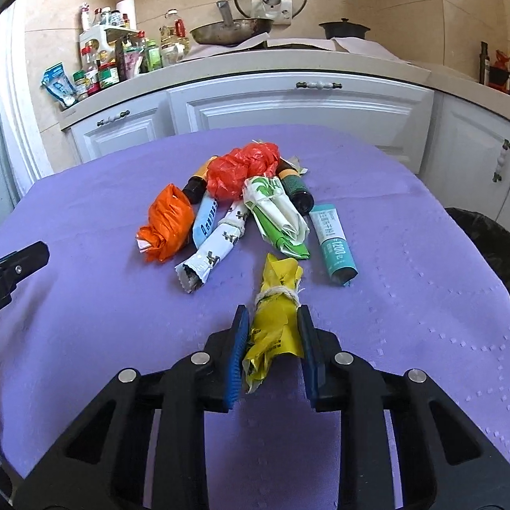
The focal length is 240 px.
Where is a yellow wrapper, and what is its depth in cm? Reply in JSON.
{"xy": [279, 274], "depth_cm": 13.5}
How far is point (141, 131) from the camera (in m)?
0.573
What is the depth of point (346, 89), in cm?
51.4
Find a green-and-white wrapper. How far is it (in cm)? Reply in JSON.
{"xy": [276, 212], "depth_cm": 16.5}
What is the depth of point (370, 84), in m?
0.503
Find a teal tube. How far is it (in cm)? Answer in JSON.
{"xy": [333, 239], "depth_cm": 15.7}
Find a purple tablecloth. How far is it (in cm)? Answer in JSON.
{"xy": [409, 297], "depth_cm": 13.3}
